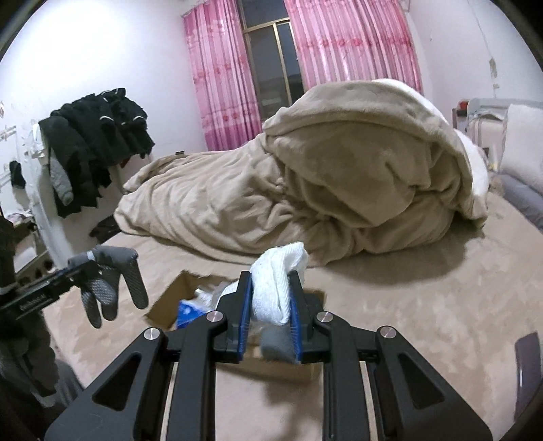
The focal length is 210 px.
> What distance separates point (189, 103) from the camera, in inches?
100.5 inches.
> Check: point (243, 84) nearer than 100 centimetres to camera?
no
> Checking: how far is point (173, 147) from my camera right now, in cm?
Its depth is about 239.8 centimetres.
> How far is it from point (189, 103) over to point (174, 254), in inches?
My estimate is 112.4 inches.
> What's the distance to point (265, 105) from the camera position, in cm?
Estimated at 260.6 centimetres.
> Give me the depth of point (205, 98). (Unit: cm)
Looks like 260.0 centimetres.
